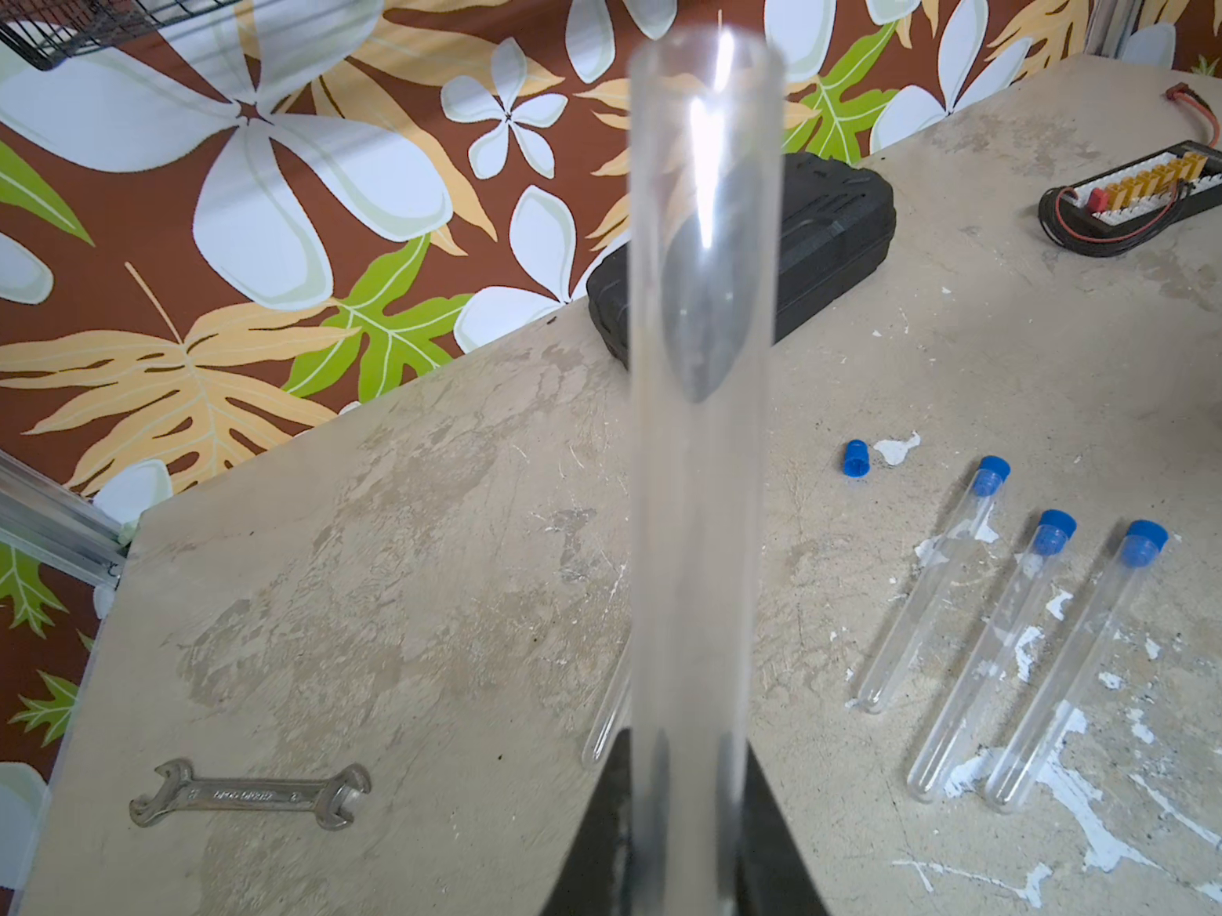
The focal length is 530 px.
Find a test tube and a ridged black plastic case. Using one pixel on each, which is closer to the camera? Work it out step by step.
Test tube: at (1076, 667), depth: about 25.1 cm
Ridged black plastic case: at (835, 200), depth: about 41.7 cm
Depths: 25.1 < 41.7
Closer to the camera: test tube
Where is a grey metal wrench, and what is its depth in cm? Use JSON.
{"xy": [188, 791], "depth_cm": 30.5}
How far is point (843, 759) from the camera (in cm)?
25.0
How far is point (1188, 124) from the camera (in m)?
0.50
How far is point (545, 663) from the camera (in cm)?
31.0
